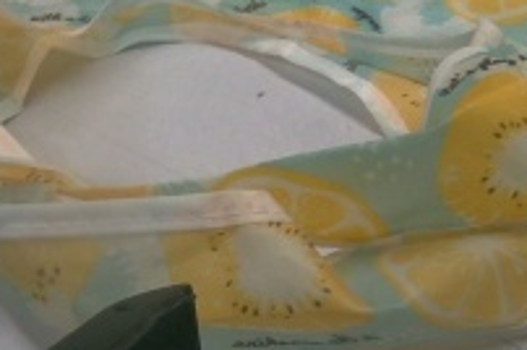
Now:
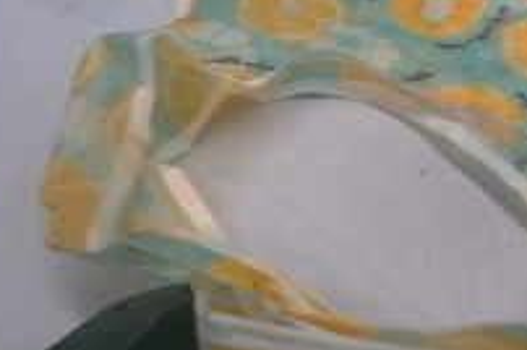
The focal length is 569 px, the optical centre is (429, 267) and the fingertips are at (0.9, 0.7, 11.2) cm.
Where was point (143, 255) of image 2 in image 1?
out of view
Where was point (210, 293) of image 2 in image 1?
out of view
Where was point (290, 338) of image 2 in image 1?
[67, 213]
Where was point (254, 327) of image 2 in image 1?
[28, 211]
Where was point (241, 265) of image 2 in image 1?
[25, 166]
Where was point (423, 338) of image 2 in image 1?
[202, 186]
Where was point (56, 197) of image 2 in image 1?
out of view
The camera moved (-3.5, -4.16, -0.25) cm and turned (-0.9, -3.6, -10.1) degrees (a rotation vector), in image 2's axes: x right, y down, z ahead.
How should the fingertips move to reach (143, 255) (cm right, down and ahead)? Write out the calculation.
In image 1: out of view, so can't triangulate
Estimated depth ≈ 14.4 cm
Right of the camera = (x - centre x) × depth / focal length = (143 - 429) × 14.4 / 569 = -7.2 cm
Down from the camera = (y - centre y) × depth / focal length = (255 - 267) × 14.4 / 569 = -0.3 cm
Offset = (right, down, depth) - fingertips = (-7.2, -0.3, 14.4) - (0.9, 0.7, 11.2) = (-8.1, -1.0, 3.2) cm
Between the fingers? no
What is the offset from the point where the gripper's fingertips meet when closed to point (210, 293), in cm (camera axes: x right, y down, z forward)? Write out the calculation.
In image 1: out of view, so can't triangulate
Estimated depth ≈ 13.9 cm
Right of the camera = (x - centre x) × depth / focal length = (210 - 429) × 13.9 / 569 = -5.3 cm
Down from the camera = (y - centre y) × depth / focal length = (293 - 267) × 13.9 / 569 = 0.6 cm
Offset = (right, down, depth) - fingertips = (-5.3, 0.6, 13.9) - (0.9, 0.7, 11.2) = (-6.2, -0.1, 2.7) cm
Between the fingers? no
